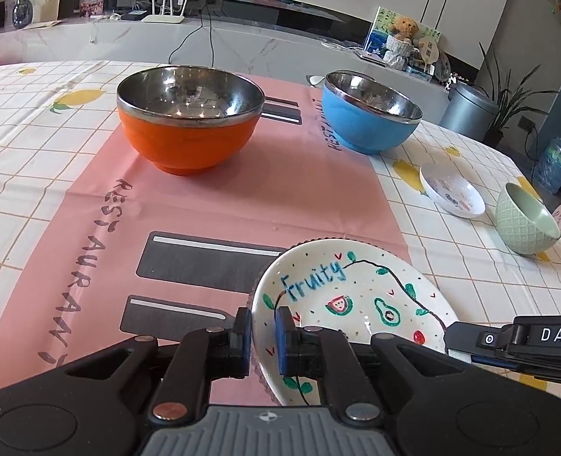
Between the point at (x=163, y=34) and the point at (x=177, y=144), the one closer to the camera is the point at (x=177, y=144).
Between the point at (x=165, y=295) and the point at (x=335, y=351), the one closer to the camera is the point at (x=335, y=351).
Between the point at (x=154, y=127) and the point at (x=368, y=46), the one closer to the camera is the point at (x=154, y=127).
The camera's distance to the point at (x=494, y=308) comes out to 0.245 metres.
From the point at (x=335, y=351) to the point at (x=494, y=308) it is 0.240 metres.
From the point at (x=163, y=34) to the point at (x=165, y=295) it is 1.493 metres.
